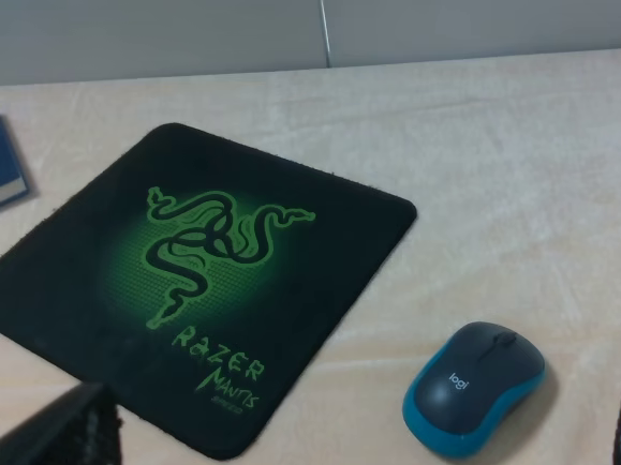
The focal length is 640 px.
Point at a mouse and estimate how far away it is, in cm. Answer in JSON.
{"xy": [476, 389], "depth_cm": 36.7}
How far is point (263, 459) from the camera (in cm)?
39.3
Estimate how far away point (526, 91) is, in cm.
61.8
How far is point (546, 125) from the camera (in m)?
0.580
